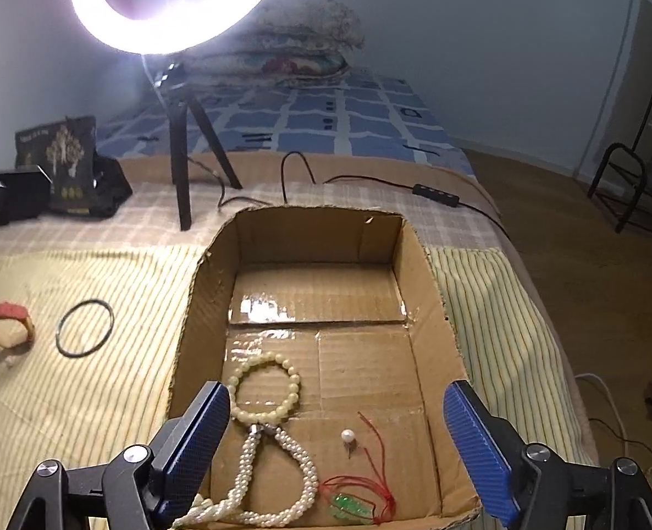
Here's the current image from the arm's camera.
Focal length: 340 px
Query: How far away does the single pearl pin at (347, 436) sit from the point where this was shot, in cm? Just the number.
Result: 20.8
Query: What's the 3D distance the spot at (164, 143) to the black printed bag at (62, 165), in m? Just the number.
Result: 0.276
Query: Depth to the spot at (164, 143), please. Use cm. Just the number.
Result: 61.4
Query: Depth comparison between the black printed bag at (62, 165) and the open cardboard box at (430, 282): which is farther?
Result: black printed bag
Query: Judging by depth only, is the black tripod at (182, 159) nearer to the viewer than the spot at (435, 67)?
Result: yes
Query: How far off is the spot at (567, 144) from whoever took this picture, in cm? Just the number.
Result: 147.1
